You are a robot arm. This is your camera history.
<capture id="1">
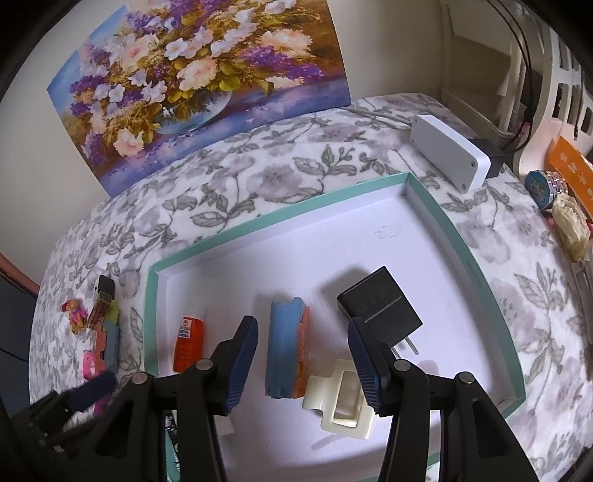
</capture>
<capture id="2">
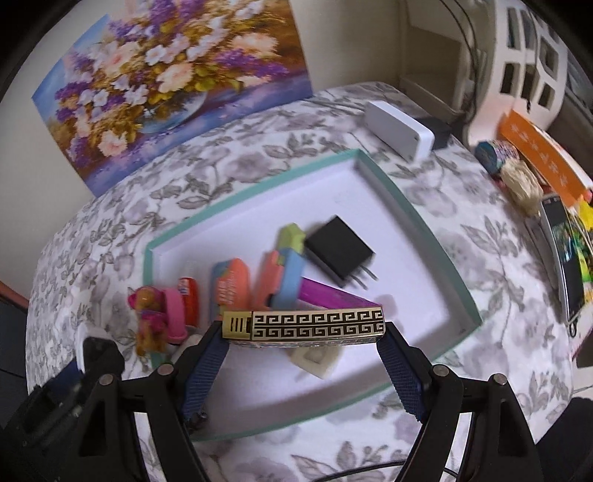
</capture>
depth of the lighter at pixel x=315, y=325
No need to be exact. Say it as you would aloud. One hundred eight millimetres.
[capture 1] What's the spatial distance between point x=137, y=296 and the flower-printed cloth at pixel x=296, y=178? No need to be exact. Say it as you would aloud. Two hundred fifty-four millimetres.
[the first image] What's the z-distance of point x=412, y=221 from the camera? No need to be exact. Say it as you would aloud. Two hundred millimetres.
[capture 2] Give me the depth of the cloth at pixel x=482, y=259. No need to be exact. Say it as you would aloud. One hundred ninety millimetres.
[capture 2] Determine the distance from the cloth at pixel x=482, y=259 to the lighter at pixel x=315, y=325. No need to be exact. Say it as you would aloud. Two hundred ten millimetres.
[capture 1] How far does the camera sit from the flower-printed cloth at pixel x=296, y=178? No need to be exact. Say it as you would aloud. Two hundred sixty-four millimetres.
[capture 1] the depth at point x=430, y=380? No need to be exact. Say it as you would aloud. Sixty-eight millimetres.
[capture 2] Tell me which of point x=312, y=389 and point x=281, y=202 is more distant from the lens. Point x=281, y=202.
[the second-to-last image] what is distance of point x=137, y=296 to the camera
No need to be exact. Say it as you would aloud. Two hundred thirty-eight millimetres.
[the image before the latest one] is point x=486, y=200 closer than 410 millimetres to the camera Yes.
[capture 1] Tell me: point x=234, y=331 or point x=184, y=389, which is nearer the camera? Point x=184, y=389.
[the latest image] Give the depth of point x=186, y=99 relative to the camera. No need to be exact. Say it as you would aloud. Three hundred eighteen millimetres.
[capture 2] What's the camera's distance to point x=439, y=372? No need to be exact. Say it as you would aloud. Sixty-eight millimetres.
